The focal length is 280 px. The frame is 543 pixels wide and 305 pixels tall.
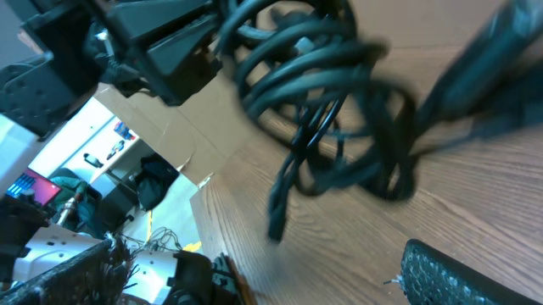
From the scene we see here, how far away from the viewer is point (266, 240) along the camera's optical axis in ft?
1.963

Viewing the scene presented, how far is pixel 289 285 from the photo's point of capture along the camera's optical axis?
485mm

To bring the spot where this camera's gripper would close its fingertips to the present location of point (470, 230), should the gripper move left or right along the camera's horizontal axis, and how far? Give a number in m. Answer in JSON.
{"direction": "right", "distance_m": 0.273}

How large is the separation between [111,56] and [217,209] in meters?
0.652

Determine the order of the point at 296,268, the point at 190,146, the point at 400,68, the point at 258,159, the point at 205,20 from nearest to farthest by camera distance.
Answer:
1. the point at 205,20
2. the point at 296,268
3. the point at 400,68
4. the point at 258,159
5. the point at 190,146

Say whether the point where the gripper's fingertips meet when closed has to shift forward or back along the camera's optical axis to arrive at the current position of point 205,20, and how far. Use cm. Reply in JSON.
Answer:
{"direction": "forward", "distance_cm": 6.8}

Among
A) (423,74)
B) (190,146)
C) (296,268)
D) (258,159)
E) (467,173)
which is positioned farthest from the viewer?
(190,146)

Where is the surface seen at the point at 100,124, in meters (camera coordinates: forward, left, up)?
(3.317, 2.047, 0.328)

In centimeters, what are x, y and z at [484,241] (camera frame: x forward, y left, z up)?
(35.1, -27.7, -11.6)

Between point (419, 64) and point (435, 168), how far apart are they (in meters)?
0.348

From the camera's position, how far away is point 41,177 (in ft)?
7.512

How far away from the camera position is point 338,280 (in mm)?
435

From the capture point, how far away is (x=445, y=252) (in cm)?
37.0

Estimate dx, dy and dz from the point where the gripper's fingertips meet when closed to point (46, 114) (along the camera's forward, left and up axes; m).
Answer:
(0.153, 0.203, 0.068)

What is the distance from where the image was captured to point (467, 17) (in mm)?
584

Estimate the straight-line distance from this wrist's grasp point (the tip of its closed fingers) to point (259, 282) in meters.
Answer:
0.489

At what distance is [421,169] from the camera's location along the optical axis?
479 millimetres

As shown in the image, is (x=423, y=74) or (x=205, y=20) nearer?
(x=205, y=20)

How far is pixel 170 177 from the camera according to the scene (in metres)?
3.405

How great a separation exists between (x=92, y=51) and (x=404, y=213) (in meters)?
0.464

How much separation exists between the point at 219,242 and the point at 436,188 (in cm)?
50.1

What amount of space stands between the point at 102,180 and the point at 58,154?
57.7cm

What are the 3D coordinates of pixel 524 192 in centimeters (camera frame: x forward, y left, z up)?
(36.1, -33.8, -5.5)

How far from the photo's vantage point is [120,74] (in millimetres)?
231

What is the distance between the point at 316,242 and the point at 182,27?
17.60 inches

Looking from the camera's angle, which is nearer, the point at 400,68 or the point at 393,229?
the point at 393,229

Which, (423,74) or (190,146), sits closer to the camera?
(423,74)
